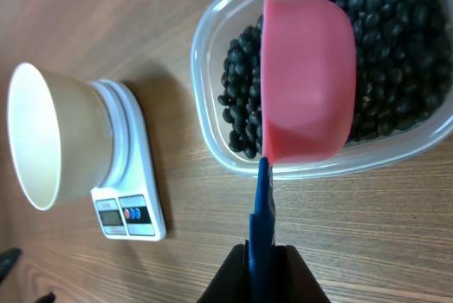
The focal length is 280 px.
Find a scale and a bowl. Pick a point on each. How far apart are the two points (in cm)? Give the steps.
Scale: pixel (126, 200), depth ≈ 37.0 cm
Bowl: pixel (229, 14), depth ≈ 17.9 cm
Gap in the image plane ≈ 22.1 cm
Depth gap = 37.0 - 17.9 = 19.1 cm
Total distance = √(gap in the image plane² + depth gap²) = √(22.1² + 19.1²) = 29.2 cm
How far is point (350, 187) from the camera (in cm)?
21.5
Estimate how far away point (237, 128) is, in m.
0.191
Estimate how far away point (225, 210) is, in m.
0.296
